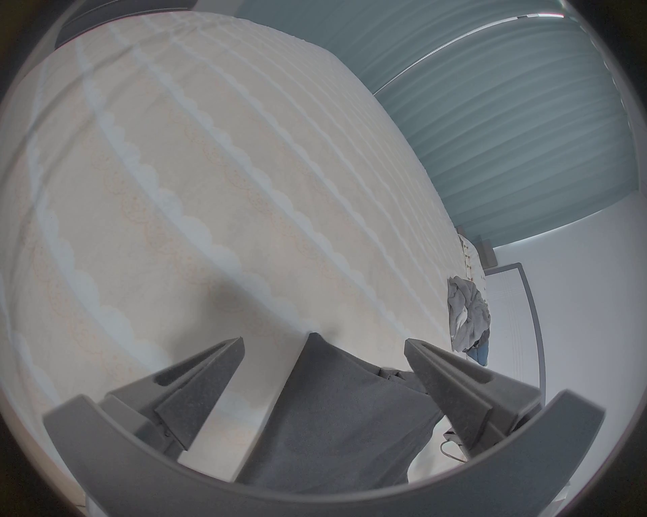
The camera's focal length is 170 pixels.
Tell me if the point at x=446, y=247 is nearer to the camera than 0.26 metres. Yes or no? No.
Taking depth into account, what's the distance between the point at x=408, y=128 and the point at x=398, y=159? 0.931 metres.
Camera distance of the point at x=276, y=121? 0.174 metres.
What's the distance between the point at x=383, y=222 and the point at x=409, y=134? 1.286 metres.
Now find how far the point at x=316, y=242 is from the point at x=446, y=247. 0.667 metres.
